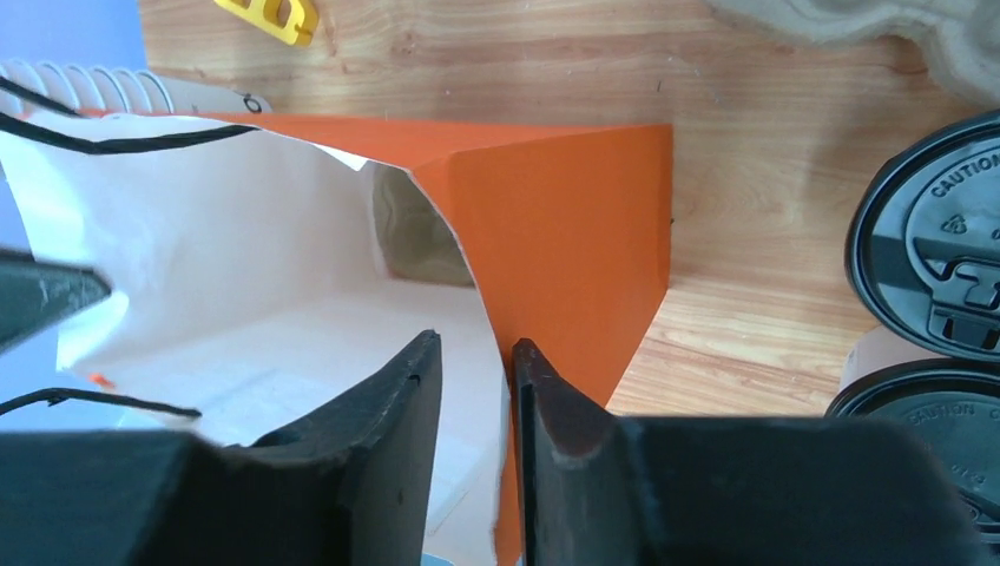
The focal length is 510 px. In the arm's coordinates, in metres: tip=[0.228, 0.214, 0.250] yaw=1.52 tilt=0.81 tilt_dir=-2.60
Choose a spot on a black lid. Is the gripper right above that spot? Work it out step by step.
Black lid: at (921, 258)
Spot straight below the gripper: (655, 242)
Offset right in the picture ≈ 0.119 m
Offset up in the picture ≈ 0.016 m, ignoring height (the point only appears below the landing spot because of the viewpoint)
Picture right, in the arm's axes = (cos(yaw), sin(yaw)) = (cos(1.52), sin(1.52)) = (0.051, 0.999)
Picture up, in the arm's axes = (-sin(yaw), cos(yaw)) = (-0.999, 0.051)
Move = offset right × picture right + offset up × picture up = 0.119 × (0.051, 0.999) + 0.016 × (-0.999, 0.051) = (-0.010, 0.120) m
Target = tip + move = (0.228, 0.214) + (-0.010, 0.120) = (0.218, 0.334) m
Distance to move = √((-0.010)² + 0.120²) = 0.120 m
Lined up (within 0.02 m)? 0.120 ≥ 0.02, so no
